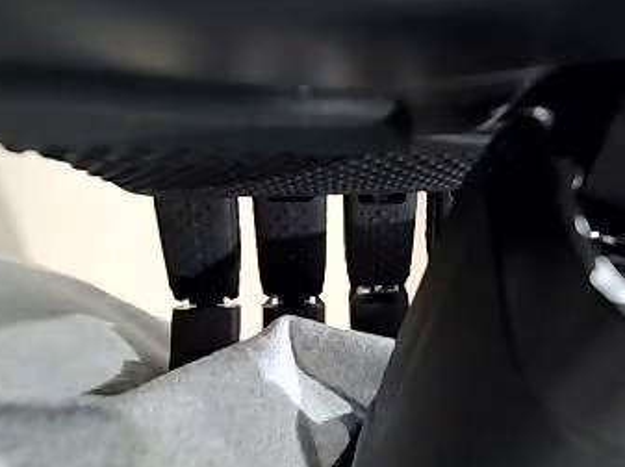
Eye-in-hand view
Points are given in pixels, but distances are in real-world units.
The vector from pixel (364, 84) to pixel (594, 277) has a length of 1.3 in.
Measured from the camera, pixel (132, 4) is 2.3 in away.
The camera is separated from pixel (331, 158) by 3.4 in.
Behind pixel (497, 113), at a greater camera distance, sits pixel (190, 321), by 2.5 in.
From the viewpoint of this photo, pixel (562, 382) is 2.6 in away.
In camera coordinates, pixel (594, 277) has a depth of 2.4 in.
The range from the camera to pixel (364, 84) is 2.6 in.
